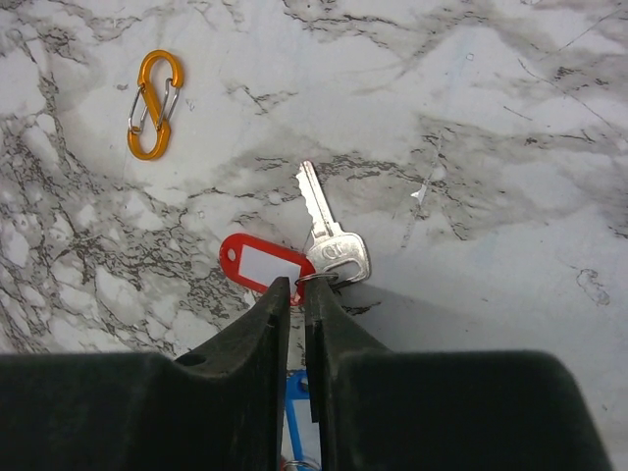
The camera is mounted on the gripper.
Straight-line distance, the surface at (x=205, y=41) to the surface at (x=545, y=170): 14.9 centimeters.
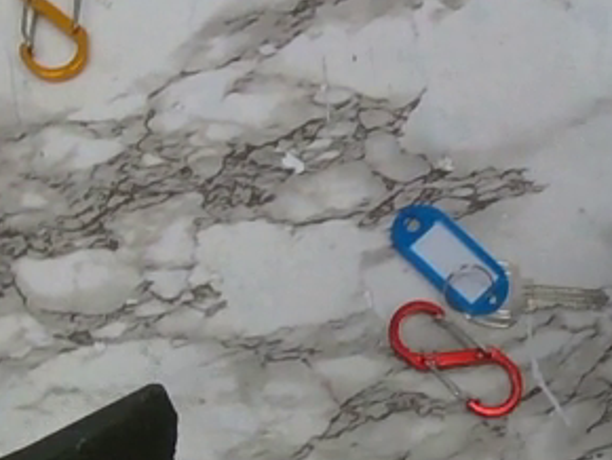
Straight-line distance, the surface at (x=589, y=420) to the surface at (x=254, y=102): 16.6 centimeters.
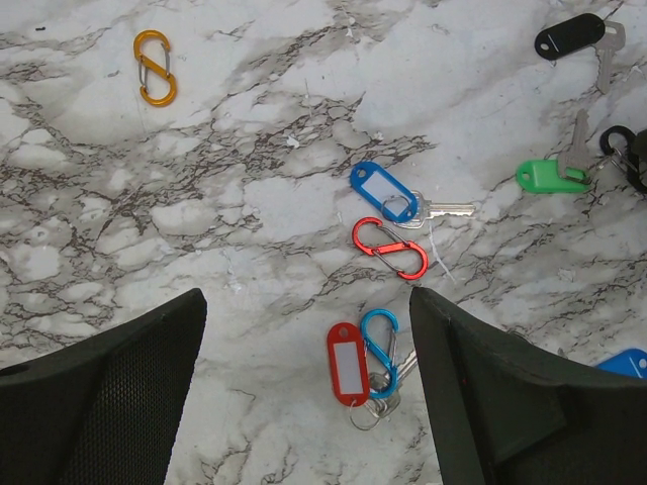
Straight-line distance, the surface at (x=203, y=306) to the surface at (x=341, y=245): 11.6 centimeters.
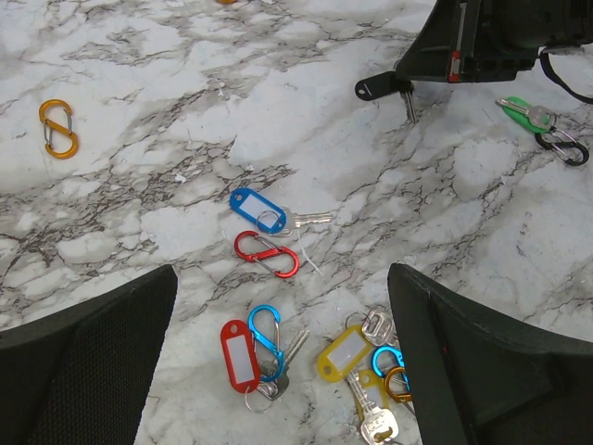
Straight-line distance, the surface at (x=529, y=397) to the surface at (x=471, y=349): 2.0 centimeters.
